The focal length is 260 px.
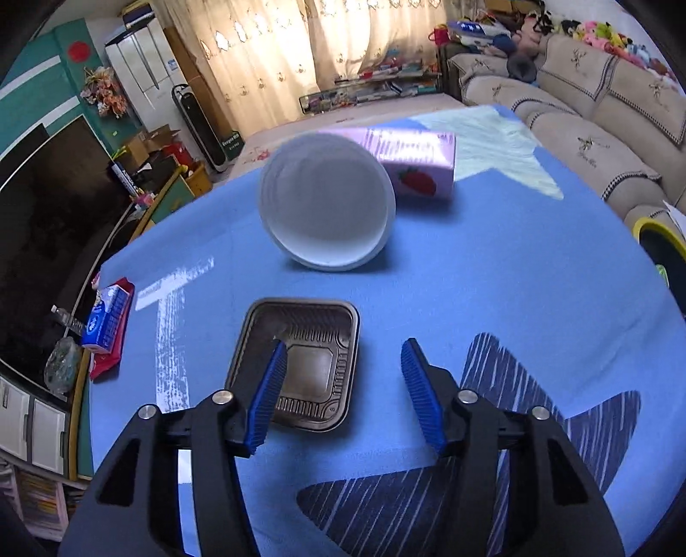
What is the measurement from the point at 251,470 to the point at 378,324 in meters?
0.122

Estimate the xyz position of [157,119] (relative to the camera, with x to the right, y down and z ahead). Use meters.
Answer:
(-1.576, -1.393, 1.522)

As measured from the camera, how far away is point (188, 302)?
8.30 inches

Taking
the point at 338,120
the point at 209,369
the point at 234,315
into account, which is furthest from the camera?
the point at 338,120

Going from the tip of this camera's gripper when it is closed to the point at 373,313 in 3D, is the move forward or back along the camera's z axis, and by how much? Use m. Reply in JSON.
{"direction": "forward", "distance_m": 0.035}

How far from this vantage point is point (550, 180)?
0.649ft

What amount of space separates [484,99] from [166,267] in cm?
187.1

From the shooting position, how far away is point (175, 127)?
1.644 meters

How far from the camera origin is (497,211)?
0.625 feet

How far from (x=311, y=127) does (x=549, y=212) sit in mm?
2046

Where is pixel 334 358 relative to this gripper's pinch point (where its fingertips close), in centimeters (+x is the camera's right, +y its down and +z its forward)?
(-0.3, 0.6, 0.8)

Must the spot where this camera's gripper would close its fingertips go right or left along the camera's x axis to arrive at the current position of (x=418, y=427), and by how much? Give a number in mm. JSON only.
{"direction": "right", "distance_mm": 41}

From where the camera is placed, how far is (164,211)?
1459 millimetres

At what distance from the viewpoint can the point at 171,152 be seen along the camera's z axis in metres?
1.606

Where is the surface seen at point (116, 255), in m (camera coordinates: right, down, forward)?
(-0.327, -0.039, 0.279)

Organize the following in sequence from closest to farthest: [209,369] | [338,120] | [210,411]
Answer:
1. [210,411]
2. [209,369]
3. [338,120]

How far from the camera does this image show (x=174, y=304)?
21.5 centimetres

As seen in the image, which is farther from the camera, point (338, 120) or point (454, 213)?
point (338, 120)

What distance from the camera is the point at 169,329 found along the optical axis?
0.200 metres

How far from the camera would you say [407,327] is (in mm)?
155

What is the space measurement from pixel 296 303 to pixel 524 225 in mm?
189

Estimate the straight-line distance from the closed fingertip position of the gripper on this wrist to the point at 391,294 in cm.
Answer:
5.9

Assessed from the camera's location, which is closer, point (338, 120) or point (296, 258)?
point (296, 258)

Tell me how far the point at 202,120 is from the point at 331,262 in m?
2.314

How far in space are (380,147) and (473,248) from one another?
10.6 centimetres

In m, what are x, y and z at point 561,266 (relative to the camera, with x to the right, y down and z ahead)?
(0.167, -0.012, 0.148)

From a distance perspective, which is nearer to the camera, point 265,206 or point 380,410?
point 380,410
